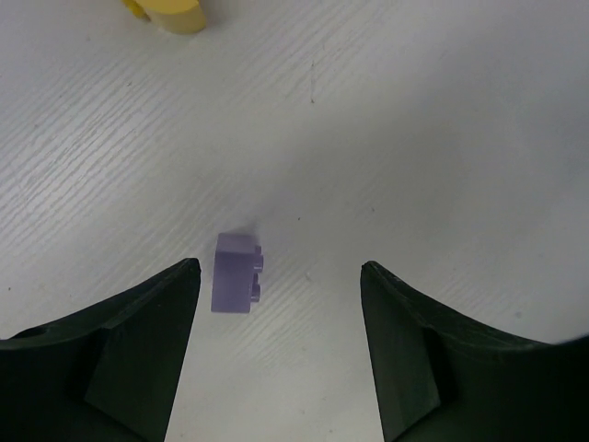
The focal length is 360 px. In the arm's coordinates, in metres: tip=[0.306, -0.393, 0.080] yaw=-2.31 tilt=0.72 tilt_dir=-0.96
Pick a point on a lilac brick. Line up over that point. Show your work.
Lilac brick: pixel (236, 273)
Where the gripper would land: (263, 240)
Error right in the picture ~ -0.016 m
Error up in the picture ~ -0.009 m
Picture right, in the arm's axes = (cos(yaw), sin(yaw)) = (cos(-2.31), sin(-2.31)) = (-0.674, -0.739)
Picture up, in the arm's axes = (-sin(yaw), cos(yaw)) = (0.739, -0.674)
Move = error right * picture right + error up * picture up = -0.016 * (-0.674, -0.739) + (-0.009) * (0.739, -0.674) = (0.004, 0.018) m
New position = tip + move = (0.306, -0.393) + (0.004, 0.018) = (0.310, -0.375) m
Distance to move = sqrt(0.004**2 + 0.018**2) = 0.018 m
Lined up before the move (within 0.02 m)? 0.018 < 0.02, so yes
